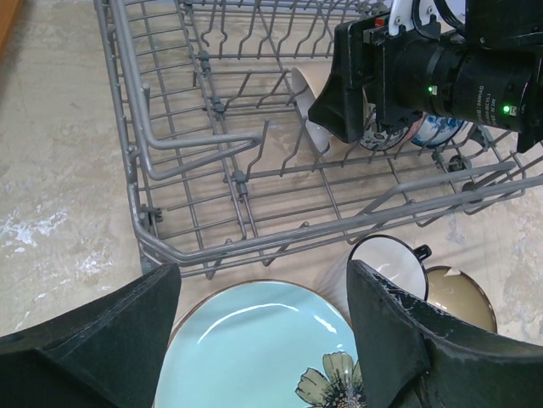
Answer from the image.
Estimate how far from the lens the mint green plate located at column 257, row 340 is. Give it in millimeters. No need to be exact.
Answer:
337
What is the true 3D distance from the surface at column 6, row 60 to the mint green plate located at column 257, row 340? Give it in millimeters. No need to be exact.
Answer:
445
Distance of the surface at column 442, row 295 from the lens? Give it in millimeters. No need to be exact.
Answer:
428
